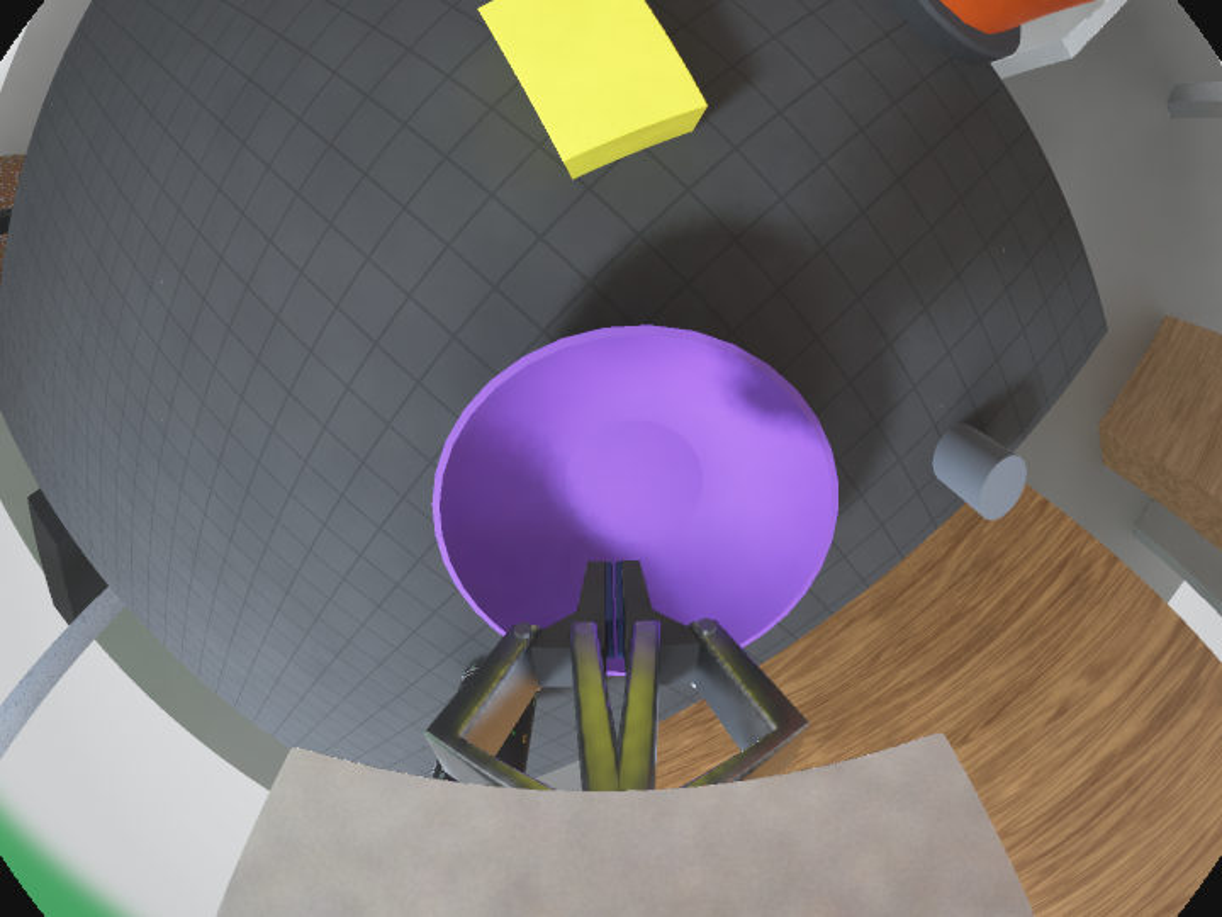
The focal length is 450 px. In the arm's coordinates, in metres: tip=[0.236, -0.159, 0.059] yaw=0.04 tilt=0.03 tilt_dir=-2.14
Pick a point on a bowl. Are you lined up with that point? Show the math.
Bowl: at (637, 483)
Going straight down, the gripper lands at: (614, 473)
Offset right in the image ≈ 0.011 m
Offset up in the image ≈ -0.005 m
Image right, in the arm's axes = (cos(yaw), sin(yaw)) = (cos(0.04), sin(0.04)) = (0.999, 0.040)
Image up, in the arm's axes = (-sin(yaw), cos(yaw)) = (-0.040, 0.999)
Move = offset right · image right + offset up · image up = 0.011 · (0.999, 0.040) + (-0.005) · (-0.040, 0.999) = (0.011, -0.005) m
Target = tip + move = (0.236, -0.159) + (0.011, -0.005) = (0.247, -0.164) m
Length of the move = √(0.011² + (-0.005)²) = 0.012 m
Lined up (within 0.02 m)? 0.012 < 0.02, so yes
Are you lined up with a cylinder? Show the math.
Cylinder: at (980, 471)
Going straight down, the gripper lands at: (614, 473)
Offset right in the image ≈ 0.180 m
Offset up in the image ≈ 0.012 m
Image right, in the arm's axes = (cos(yaw), sin(yaw)) = (cos(0.04), sin(0.04)) = (0.999, 0.040)
Image up, in the arm's axes = (-sin(yaw), cos(yaw)) = (-0.040, 0.999)
Move = offset right · image right + offset up · image up = 0.180 · (0.999, 0.040) + 0.012 · (-0.040, 0.999) = (0.179, 0.019) m
Target = tip + move = (0.236, -0.159) + (0.179, 0.019) = (0.415, -0.140) m
Length of the move = √(0.179² + 0.019²) = 0.180 m
Lined up (within 0.02 m)? 0.180 ≥ 0.02, so no
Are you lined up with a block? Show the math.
Block: at (596, 75)
Going straight down, the gripper lands at: (614, 473)
Offset right in the image ≈ -0.002 m
Offset up in the image ≈ 0.163 m
Image right, in the arm's axes = (cos(yaw), sin(yaw)) = (cos(0.04), sin(0.04)) = (0.999, 0.040)
Image up, in the arm's axes = (-sin(yaw), cos(yaw)) = (-0.040, 0.999)
Move = offset right · image right + offset up · image up = -0.002 · (0.999, 0.040) + 0.163 · (-0.040, 0.999) = (-0.009, 0.163) m
Target = tip + move = (0.236, -0.159) + (-0.009, 0.163) = (0.227, 0.004) m
Length of the move = √((-0.009)² + 0.163²) = 0.163 m
Lined up (within 0.02 m)? 0.163 ≥ 0.02, so no
